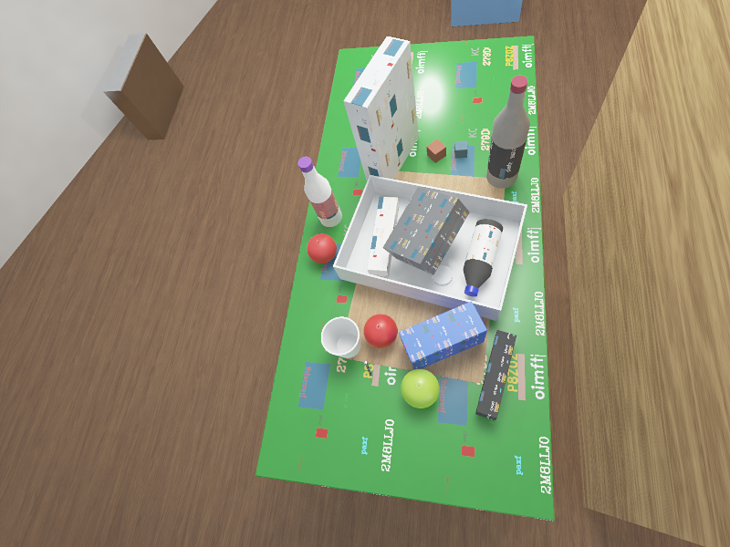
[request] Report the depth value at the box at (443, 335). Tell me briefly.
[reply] About 861 millimetres.
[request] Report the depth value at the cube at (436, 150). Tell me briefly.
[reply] About 1117 millimetres.
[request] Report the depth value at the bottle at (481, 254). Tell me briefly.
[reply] About 949 millimetres.
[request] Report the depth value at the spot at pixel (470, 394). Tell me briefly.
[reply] About 900 millimetres.
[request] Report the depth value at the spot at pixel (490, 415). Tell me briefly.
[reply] About 833 millimetres.
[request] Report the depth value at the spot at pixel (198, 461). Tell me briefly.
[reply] About 1795 millimetres.
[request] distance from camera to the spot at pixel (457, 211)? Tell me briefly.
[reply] 920 millimetres.
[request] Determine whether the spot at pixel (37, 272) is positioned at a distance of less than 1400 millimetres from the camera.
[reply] no
